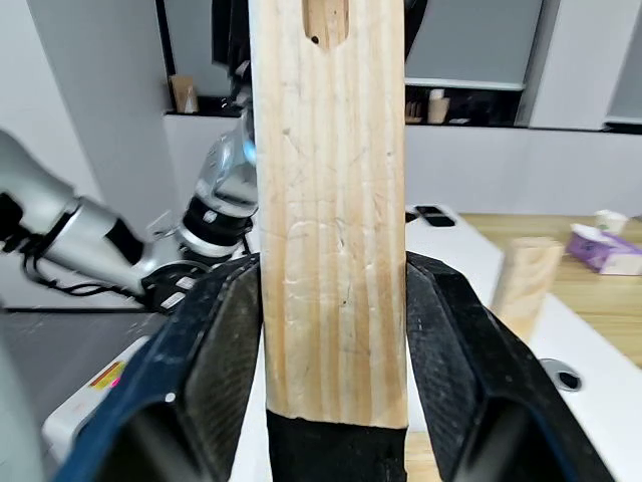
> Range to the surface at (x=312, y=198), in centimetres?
8.4 centimetres
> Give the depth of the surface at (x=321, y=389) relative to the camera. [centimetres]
8.7 centimetres
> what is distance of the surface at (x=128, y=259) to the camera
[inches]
12.6 inches
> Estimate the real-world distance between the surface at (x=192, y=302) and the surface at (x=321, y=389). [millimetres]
45 millimetres
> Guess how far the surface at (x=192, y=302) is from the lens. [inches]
2.6 inches
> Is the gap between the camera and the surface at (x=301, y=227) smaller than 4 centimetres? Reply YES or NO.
NO
